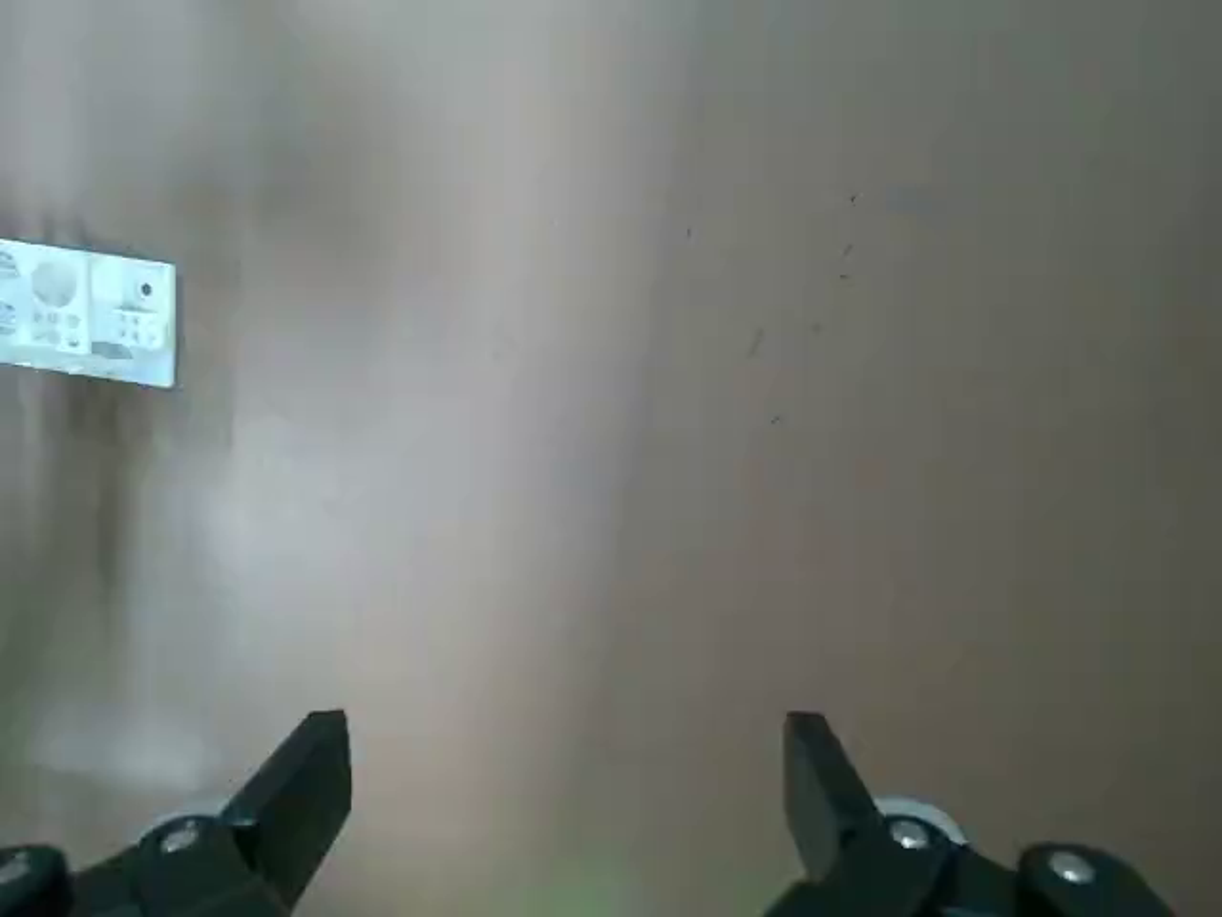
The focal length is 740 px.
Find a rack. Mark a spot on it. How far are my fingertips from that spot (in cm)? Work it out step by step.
Where the fingertips would meet: at (572, 721), depth: about 15.6 cm
Rack: at (86, 318), depth: about 59.1 cm
Forward = object depth - fingertip depth = 59.1 - 15.6 = 43.5 cm
Right of the fingertips: about -41.6 cm
Down from the fingertips: about -17.1 cm
Total distance = sqrt(forward^2 + right^2 + down^2) = sqrt(43.5^2 + (-41.6)^2 + (-17.1)^2) = 62.6 cm
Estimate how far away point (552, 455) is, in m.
0.59
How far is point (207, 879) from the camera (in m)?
0.09
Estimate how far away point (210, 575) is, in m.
0.64
